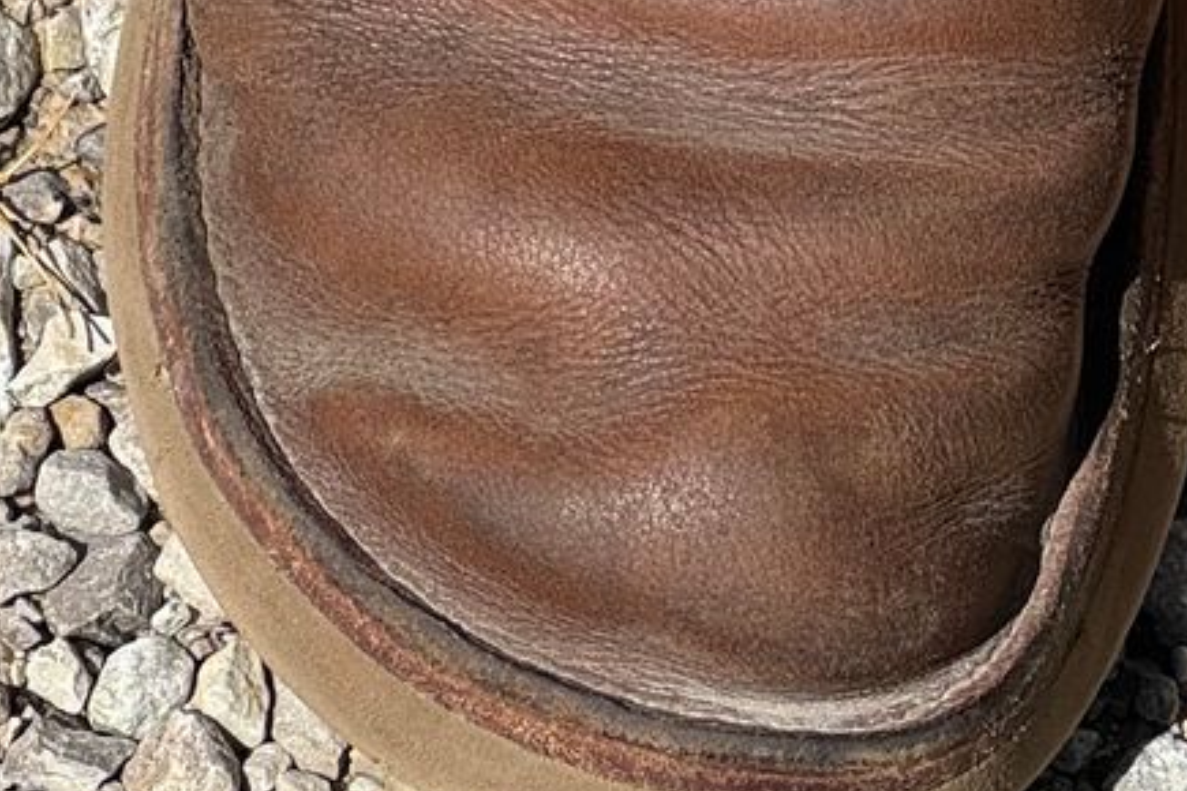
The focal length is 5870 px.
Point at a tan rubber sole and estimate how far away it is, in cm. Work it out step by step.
Location: (637, 751)
Edge pixels: (156, 489), (1136, 601)
Size in pixels = √((1136 - 156)² + (601 - 489)²) = 986 px
Actual size ≈ 9.7 cm
Depth = focal length × actual size / size in pixels = 5870 × 9.7 / 986 = 57.7 cm
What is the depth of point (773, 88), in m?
0.576
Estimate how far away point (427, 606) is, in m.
0.571
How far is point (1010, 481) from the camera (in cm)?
57.7
